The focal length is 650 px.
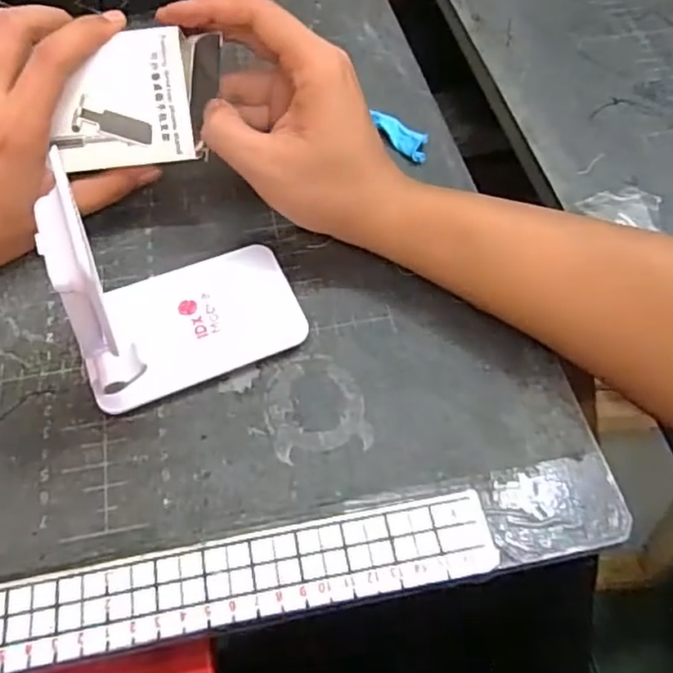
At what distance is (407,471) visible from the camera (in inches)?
12.32

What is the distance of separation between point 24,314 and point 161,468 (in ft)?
0.374

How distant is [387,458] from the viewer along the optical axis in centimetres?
31.5

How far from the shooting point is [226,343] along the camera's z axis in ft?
1.083

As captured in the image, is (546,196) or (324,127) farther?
(546,196)

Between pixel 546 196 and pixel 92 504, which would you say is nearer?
pixel 92 504

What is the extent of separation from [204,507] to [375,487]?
7.7 cm

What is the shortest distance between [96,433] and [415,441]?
5.89 inches

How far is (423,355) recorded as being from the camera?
0.339 m

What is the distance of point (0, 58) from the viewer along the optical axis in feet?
0.942

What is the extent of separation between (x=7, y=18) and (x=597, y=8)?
1.392 feet

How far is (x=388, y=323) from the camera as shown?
348mm

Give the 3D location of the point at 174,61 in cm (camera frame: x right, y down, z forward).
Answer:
(-8.4, -14.1, 31.2)

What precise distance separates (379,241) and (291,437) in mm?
104

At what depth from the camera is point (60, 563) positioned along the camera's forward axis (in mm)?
285

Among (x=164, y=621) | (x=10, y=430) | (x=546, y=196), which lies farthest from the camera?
(x=546, y=196)

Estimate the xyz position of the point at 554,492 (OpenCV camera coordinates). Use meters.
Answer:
(0.096, 0.067, 0.314)

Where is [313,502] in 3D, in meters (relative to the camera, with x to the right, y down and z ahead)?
(-0.011, 0.071, 0.303)

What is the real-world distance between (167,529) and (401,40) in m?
0.363

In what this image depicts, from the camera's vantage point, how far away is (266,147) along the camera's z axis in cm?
30.4

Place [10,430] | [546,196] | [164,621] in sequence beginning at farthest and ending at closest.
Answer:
[546,196]
[10,430]
[164,621]

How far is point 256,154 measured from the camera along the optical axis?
305mm

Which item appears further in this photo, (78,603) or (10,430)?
(10,430)
